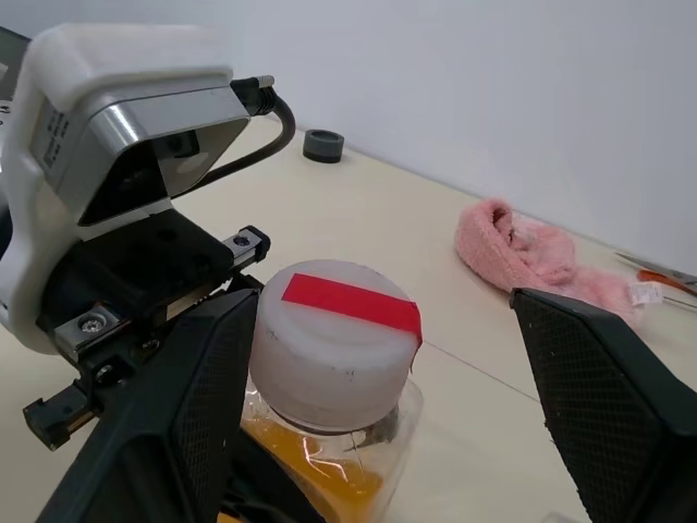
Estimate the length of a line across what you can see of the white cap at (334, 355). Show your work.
True span ≈ 4.5 cm
Endpoints: (323, 433), (349, 262)
Apparent span = √((349 - 323)² + (433 - 262)²) = 173 px
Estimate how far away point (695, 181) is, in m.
0.499
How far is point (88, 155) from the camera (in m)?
0.093
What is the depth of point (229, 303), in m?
0.085
